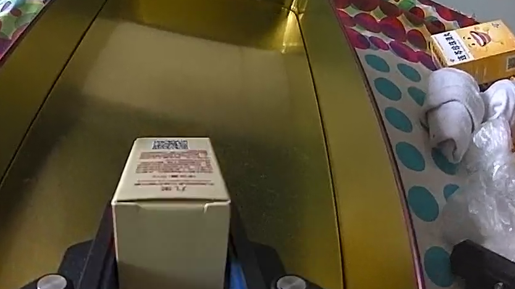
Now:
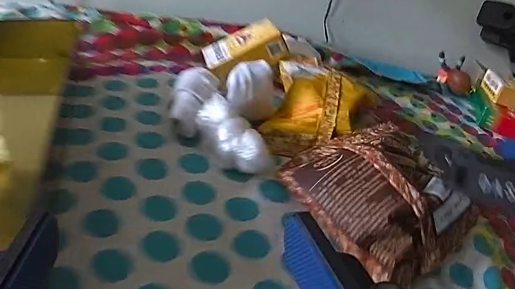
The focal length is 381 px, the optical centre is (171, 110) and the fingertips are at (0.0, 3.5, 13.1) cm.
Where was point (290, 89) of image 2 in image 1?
out of view
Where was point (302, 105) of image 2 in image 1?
out of view
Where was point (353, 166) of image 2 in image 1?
out of view
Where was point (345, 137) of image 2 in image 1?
out of view
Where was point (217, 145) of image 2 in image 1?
[489, 184]
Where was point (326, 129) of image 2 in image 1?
out of view
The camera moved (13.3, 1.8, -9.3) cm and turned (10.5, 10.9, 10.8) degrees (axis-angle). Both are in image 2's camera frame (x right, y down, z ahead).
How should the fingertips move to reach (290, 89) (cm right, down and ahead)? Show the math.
In image 1: out of view, so can't triangulate
Depth by eye: about 34.1 cm
Right of the camera: about 11.0 cm
Down from the camera: about -1.9 cm
From the fingertips = (right, down, depth) - fingertips = (11.0, -1.9, 34.1) - (0.0, 3.5, 13.1) = (11.0, -5.4, 21.0) cm
Would the fingertips close on that exact spot? no
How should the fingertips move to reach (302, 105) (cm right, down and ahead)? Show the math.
In image 1: out of view, so can't triangulate
Depth by eye: about 31.7 cm
Right of the camera: about 11.4 cm
Down from the camera: about -0.4 cm
From the fingertips = (right, down, depth) - fingertips = (11.4, -0.4, 31.7) - (0.0, 3.5, 13.1) = (11.4, -3.9, 18.6) cm
Would the fingertips close on that exact spot? no
